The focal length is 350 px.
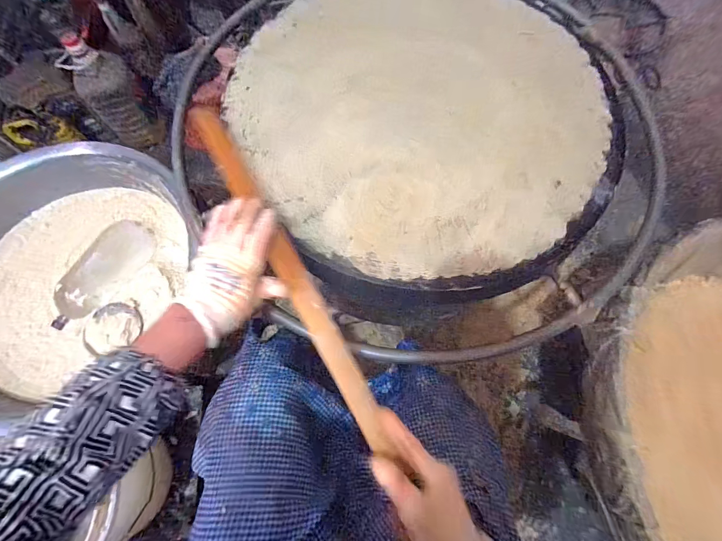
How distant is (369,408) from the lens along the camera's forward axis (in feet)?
1.233

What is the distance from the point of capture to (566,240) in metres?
0.487

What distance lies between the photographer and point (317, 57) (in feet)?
1.966

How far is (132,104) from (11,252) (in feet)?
1.992

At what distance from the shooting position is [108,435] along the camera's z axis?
280mm

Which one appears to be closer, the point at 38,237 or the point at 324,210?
the point at 324,210

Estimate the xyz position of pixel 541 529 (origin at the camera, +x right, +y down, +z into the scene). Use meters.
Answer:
(0.423, 0.608, 0.817)

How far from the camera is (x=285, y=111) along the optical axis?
0.559 meters

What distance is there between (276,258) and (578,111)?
0.547 meters

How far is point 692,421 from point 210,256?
33.71 inches

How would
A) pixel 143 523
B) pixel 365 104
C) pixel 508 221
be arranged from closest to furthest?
pixel 508 221
pixel 365 104
pixel 143 523

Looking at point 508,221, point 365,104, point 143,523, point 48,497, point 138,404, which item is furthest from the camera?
point 143,523

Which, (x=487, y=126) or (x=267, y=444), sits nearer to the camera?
(x=267, y=444)

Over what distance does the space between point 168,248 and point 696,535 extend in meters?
1.128

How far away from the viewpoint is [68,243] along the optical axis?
2.410ft

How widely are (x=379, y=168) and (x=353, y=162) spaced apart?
0.040 metres

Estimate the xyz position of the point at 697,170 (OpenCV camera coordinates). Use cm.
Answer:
(96.9, -28.8, 100.1)

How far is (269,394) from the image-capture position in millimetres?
476

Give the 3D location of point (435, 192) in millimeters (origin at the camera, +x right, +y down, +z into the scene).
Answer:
(109, -113, 506)

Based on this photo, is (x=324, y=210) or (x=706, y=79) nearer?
(x=324, y=210)

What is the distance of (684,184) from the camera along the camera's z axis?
1036 mm

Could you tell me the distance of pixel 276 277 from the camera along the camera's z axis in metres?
0.408

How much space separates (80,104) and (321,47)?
2.828ft
